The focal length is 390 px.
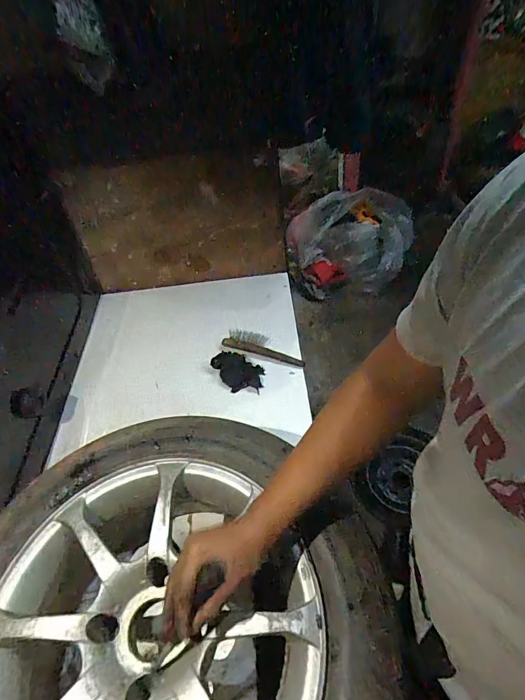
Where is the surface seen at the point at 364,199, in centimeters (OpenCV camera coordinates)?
(46.2, -68.0, 175.3)

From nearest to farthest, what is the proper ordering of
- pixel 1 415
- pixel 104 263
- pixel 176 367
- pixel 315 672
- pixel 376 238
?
1. pixel 315 672
2. pixel 1 415
3. pixel 176 367
4. pixel 104 263
5. pixel 376 238

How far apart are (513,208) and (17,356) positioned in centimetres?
87.5

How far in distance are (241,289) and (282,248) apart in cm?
81.5

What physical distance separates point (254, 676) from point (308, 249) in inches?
61.38

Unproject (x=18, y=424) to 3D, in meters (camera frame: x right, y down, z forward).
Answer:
(-0.510, 0.155, 0.810)

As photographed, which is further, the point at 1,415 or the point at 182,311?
the point at 182,311

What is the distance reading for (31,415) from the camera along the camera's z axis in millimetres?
829

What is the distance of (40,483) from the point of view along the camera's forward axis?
0.567 m

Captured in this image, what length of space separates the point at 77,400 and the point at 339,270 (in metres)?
1.316

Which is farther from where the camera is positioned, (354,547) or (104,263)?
(104,263)

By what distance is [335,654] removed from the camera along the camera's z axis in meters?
0.409

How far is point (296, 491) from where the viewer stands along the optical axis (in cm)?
42.0

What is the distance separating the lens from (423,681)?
1.211ft

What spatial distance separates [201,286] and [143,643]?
78.8 cm

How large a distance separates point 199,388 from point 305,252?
3.648 ft

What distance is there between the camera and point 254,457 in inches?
22.24

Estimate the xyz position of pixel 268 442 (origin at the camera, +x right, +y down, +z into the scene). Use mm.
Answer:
(9, 140, 586)

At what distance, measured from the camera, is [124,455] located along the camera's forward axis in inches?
22.74

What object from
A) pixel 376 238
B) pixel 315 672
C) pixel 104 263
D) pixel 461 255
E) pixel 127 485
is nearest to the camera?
pixel 461 255

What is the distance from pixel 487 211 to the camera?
25.7 cm

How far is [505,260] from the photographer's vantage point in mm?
239
